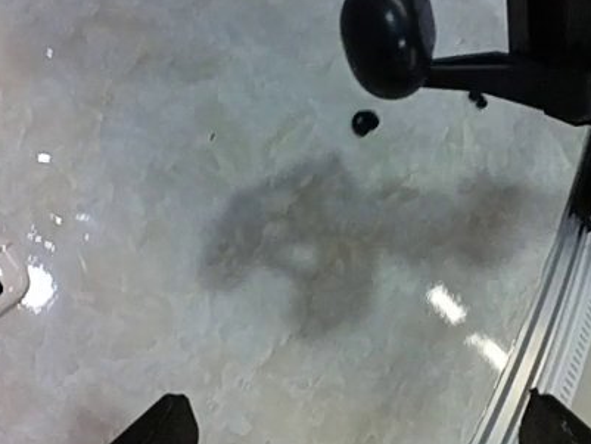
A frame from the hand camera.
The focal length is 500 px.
the spot at pixel (574, 103) depth value: 0.159 metres
the spot at pixel (283, 353) depth value: 0.378 metres
the spot at pixel (177, 263) depth value: 0.359 metres
the spot at pixel (501, 400) depth value: 0.463 metres
the spot at pixel (361, 132) depth value: 0.463 metres
